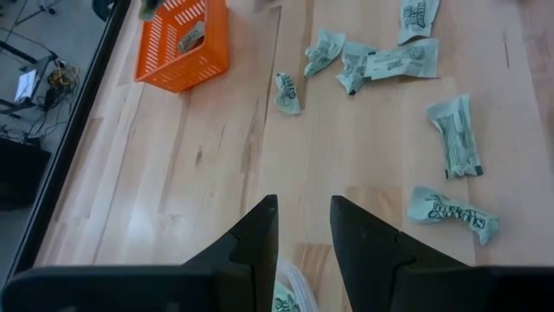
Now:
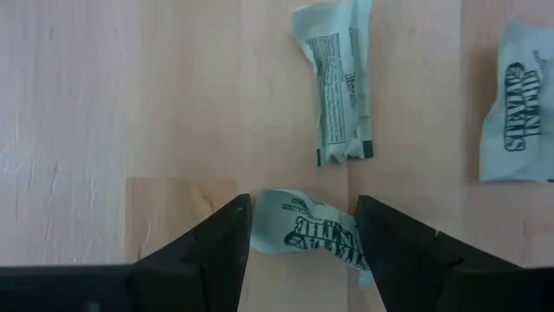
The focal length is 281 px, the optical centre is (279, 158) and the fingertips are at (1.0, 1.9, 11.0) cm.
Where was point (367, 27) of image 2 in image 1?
[468, 108]
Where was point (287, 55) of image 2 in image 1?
[425, 127]
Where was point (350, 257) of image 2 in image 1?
[468, 220]
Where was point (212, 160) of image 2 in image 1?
[388, 178]
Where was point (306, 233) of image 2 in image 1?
[439, 210]
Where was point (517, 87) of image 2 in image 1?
out of view
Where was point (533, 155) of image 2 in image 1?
out of view
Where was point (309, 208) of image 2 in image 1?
[441, 199]
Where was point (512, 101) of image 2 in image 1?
out of view
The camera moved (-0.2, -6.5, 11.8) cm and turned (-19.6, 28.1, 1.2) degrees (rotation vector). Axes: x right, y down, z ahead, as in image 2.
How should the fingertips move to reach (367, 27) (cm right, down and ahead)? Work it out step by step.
Match in image 1: (468, 108)
Lens distortion: too large to triangulate
Depth by eye: about 10.2 cm
Right of the camera = (x - centre x) * depth / focal length = (367 - 279) * 10.2 / 281 = 3.2 cm
Down from the camera = (y - centre y) * depth / focal length = (27 - 158) * 10.2 / 281 = -4.8 cm
Offset = (right, down, depth) - fingertips = (3.2, -4.8, 10.2) - (1.0, 1.9, 11.0) = (2.2, -6.7, -0.8) cm
Between the fingers? no
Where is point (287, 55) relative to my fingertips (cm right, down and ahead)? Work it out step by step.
Match in image 1: (425, 127)
Lens distortion: small, but the shift is too small to rely on once the turn is undone
Depth by eye: about 10.9 cm
Right of the camera = (x - centre x) * depth / focal length = (287 - 279) * 10.9 / 281 = 0.3 cm
Down from the camera = (y - centre y) * depth / focal length = (55 - 158) * 10.9 / 281 = -4.0 cm
Offset = (right, down, depth) - fingertips = (0.3, -4.0, 10.9) - (1.0, 1.9, 11.0) = (-0.7, -5.9, -0.1) cm
Between the fingers? no
